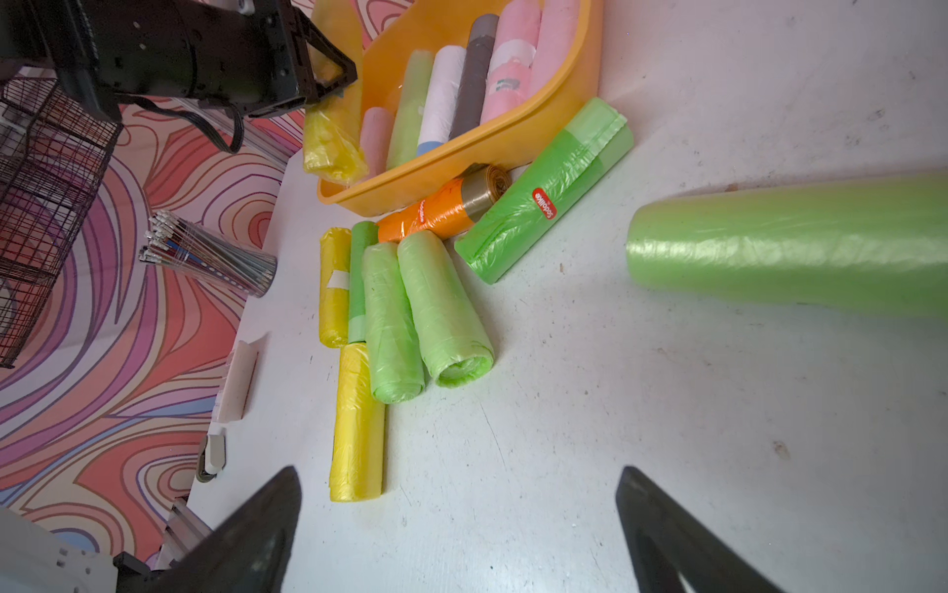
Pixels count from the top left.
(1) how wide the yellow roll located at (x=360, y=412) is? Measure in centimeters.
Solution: It measures about 4.4 cm.
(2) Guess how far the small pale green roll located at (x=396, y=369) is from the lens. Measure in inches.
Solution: 11.3 in from the camera.
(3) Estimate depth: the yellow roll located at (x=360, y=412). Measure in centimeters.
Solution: Roughly 31.1 cm.
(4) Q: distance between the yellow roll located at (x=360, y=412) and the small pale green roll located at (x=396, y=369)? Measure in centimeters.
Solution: About 6.3 cm.
